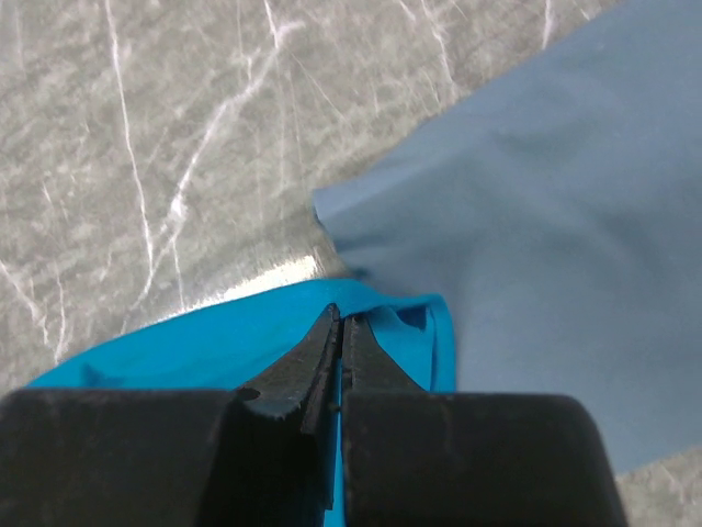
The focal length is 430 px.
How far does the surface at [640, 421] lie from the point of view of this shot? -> ~234 mm
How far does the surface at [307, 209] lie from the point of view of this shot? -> ~286 mm
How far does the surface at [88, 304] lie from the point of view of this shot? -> ~314 mm
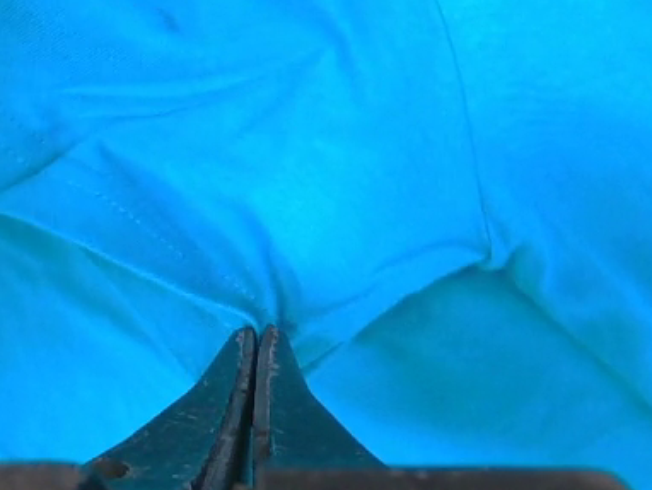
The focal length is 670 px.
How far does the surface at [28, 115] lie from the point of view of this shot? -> ~170 mm
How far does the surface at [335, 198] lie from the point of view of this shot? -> ~166 mm
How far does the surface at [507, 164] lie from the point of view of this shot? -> ~168 mm
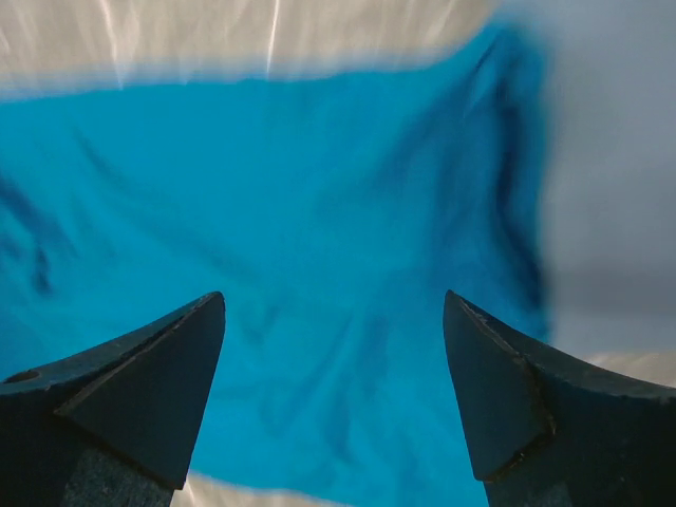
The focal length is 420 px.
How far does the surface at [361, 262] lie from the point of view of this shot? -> ~255 mm
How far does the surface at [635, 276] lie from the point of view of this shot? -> ~186 mm
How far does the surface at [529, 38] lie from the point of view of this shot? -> ~189 mm
